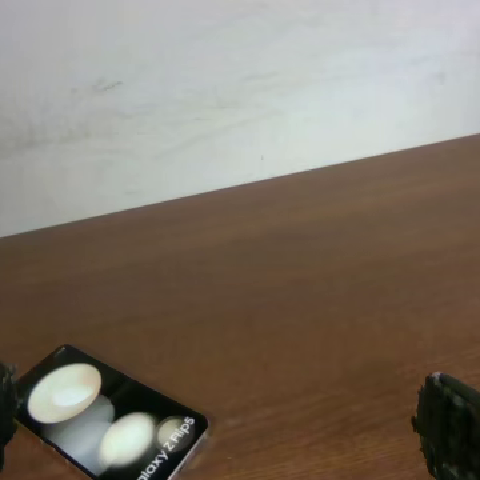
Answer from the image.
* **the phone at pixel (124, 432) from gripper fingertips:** 225 mm
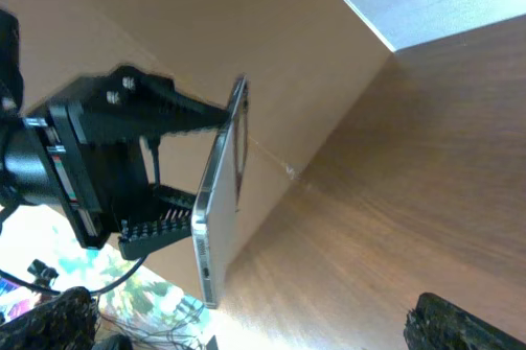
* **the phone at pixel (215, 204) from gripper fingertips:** 78 mm
